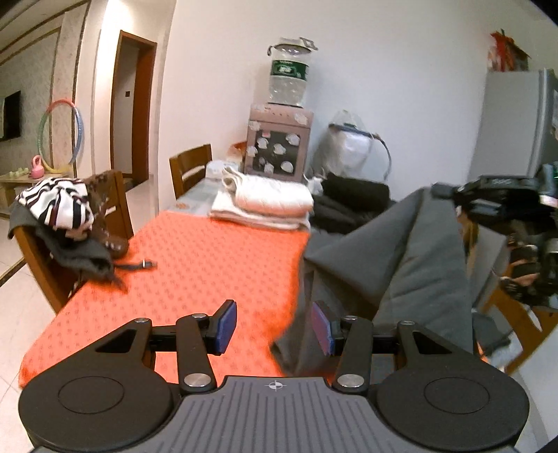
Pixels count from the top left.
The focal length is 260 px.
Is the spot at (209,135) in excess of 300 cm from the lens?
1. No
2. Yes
1

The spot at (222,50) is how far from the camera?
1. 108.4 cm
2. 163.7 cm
1

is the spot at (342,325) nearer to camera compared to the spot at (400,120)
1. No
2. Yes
2

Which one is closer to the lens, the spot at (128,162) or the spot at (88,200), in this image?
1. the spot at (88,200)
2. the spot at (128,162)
1

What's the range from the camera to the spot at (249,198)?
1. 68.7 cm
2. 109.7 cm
1

